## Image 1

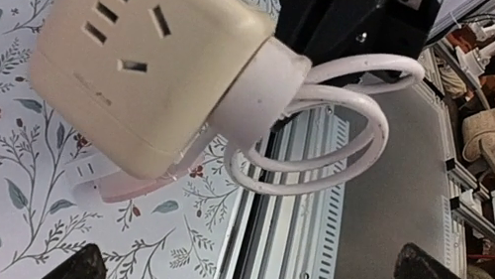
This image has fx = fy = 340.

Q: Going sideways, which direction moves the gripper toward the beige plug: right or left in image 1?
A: Left
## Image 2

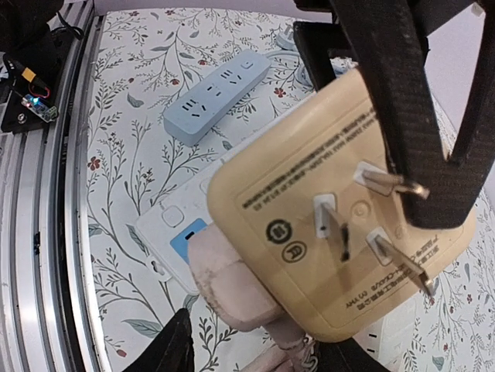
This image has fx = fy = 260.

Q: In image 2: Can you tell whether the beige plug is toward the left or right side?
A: Right
